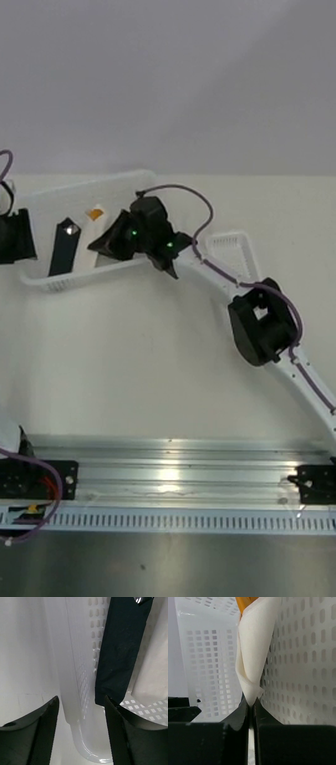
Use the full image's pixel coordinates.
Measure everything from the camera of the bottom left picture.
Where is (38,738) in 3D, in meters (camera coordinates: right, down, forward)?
(-0.027, 0.035, 0.082)

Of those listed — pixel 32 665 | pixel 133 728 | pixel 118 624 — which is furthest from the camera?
pixel 32 665

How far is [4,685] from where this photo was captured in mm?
226

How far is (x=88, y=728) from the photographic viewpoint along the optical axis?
26.5 centimetres

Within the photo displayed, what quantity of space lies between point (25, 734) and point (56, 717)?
0.074 meters

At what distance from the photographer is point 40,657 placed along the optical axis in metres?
0.221

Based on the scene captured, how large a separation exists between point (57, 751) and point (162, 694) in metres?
0.225

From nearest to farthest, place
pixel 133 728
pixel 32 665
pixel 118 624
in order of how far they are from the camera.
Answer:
pixel 133 728 → pixel 118 624 → pixel 32 665

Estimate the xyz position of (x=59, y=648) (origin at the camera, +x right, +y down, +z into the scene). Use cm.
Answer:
(-3.9, -5.1, 21.9)

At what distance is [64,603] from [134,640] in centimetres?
11.8

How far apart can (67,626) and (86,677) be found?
0.086m

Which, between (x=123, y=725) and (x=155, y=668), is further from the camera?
(x=155, y=668)

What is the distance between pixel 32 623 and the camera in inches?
8.09

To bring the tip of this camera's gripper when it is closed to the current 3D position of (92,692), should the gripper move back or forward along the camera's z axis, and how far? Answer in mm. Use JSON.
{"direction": "forward", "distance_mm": 97}

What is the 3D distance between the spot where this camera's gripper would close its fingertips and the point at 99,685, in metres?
0.080

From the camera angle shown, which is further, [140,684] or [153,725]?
[140,684]

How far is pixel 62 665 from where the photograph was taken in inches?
8.92

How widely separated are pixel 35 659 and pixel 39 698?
69 mm

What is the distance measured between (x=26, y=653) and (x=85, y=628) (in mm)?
101

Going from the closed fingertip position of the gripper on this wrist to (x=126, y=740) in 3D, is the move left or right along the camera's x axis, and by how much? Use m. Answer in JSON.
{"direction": "right", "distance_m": 0.027}

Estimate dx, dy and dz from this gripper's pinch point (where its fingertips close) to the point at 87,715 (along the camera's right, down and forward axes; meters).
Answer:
(0.011, 0.046, 0.109)

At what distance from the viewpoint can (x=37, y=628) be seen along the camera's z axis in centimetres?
20.8

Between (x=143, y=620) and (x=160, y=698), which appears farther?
(x=160, y=698)

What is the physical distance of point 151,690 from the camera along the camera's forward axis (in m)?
0.221

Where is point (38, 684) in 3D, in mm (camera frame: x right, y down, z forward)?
(-78, 6, 232)

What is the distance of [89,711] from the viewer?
0.256m

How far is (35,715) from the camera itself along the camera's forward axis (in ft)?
0.297
